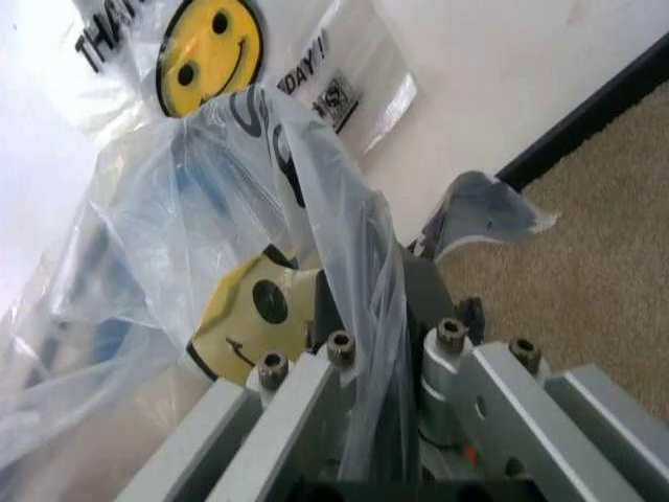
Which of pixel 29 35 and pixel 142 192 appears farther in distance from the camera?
pixel 29 35

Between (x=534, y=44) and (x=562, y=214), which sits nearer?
(x=534, y=44)

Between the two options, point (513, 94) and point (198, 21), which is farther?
point (513, 94)

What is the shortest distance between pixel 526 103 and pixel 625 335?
0.24 metres

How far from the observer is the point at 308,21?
0.34m

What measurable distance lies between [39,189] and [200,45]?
27.3cm

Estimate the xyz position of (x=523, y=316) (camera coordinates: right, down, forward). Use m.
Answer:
(0.260, 0.063, 0.458)

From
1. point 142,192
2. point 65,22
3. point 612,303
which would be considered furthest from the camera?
point 612,303

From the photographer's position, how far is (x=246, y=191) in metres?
0.15

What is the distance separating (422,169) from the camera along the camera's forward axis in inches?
18.92

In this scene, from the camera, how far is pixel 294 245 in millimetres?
140

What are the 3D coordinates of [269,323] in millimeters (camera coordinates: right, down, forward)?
(-27, 23, 147)

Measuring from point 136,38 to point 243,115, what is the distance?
0.27 metres

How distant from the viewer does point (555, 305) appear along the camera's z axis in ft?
1.43

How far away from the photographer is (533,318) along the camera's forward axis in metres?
0.45

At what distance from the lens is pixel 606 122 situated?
0.47m

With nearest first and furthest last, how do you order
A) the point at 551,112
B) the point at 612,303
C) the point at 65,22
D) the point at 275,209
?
1. the point at 275,209
2. the point at 65,22
3. the point at 612,303
4. the point at 551,112

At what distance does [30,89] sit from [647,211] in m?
0.72

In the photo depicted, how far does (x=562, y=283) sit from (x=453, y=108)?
0.22 metres

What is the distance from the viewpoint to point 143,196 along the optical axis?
171 millimetres

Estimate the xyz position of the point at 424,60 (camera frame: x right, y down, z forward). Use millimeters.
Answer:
(109, -170, 395)

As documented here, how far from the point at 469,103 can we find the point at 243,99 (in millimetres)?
378

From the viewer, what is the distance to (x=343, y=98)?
38.7 cm
